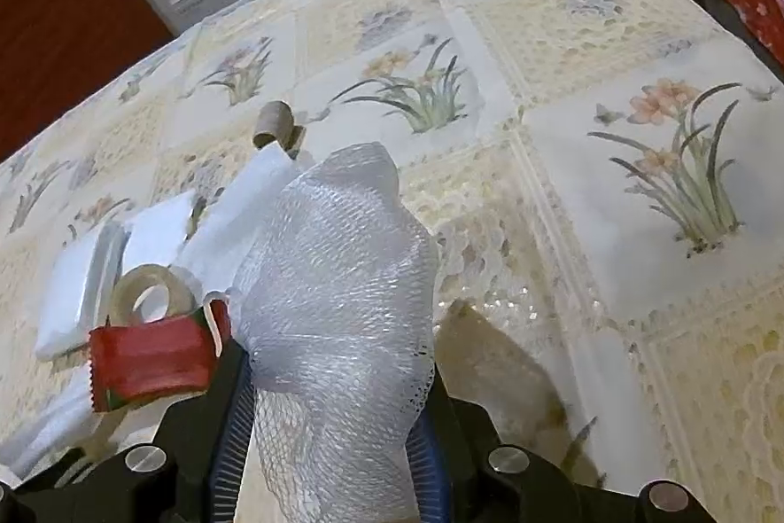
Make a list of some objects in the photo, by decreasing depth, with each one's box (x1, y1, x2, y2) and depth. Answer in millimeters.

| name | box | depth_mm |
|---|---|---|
| beige tape roll | [252, 100, 295, 151] | 270 |
| white folded packet | [34, 220, 127, 361] | 263 |
| white folded packet | [171, 142, 303, 301] | 237 |
| beige tape roll | [109, 264, 195, 326] | 232 |
| red snack packet | [89, 299, 230, 412] | 201 |

